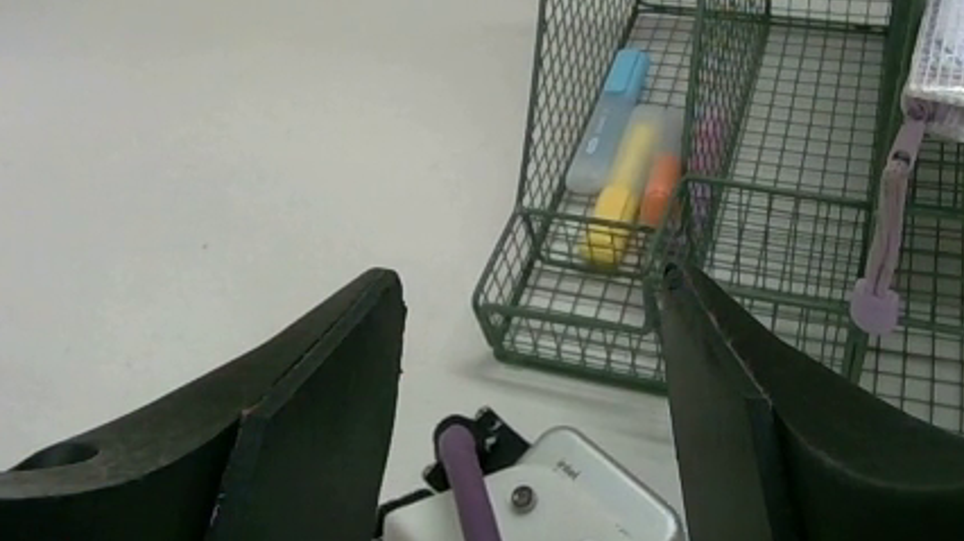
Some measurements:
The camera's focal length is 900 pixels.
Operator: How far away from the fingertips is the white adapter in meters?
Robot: The distance separating the white adapter from the fingertips is 0.070 metres.
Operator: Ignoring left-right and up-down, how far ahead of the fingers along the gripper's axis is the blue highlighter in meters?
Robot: Depth-wise, along the approach, the blue highlighter lies in front of the fingers by 0.246 metres.
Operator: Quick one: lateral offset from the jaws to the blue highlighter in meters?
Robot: The arm's lateral step to align the jaws with the blue highlighter is 0.020 metres to the right.
